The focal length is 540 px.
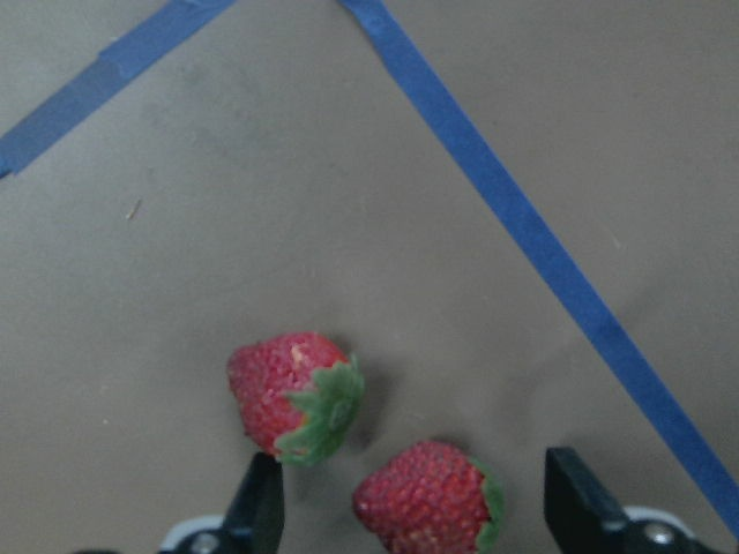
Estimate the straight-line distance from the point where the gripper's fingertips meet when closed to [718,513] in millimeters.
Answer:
94

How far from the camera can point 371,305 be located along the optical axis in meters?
0.151

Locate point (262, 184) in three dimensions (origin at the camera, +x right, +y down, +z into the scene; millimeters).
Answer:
(-29, -26, 146)

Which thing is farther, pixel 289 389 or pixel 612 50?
pixel 612 50

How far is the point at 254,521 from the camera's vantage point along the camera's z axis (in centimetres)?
11.7

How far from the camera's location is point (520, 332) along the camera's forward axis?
0.504 ft

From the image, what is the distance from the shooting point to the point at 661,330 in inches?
6.12

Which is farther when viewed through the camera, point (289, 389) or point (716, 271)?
point (716, 271)

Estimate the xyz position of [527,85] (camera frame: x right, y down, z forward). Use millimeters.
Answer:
(43, -53, 147)

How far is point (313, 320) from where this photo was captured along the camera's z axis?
0.494ft

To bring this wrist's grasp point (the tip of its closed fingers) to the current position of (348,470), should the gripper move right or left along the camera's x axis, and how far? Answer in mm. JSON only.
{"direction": "left", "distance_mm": 19}

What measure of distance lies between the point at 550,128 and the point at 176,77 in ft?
0.336

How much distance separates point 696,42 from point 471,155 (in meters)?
0.070

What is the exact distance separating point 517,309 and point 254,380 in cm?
7.5

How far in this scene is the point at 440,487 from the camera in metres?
0.131

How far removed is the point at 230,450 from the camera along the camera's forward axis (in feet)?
0.502

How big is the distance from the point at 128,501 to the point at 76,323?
53 mm

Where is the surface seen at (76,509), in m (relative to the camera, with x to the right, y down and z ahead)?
(-0.084, 0.066, 0.152)

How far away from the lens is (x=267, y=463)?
143 millimetres

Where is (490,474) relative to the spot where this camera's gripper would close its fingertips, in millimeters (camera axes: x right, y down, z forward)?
(19, -6, -19)

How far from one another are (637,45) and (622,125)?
0.022 metres

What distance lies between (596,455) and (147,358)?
133mm

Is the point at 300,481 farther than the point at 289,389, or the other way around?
the point at 300,481

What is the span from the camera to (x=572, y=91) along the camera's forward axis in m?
0.148
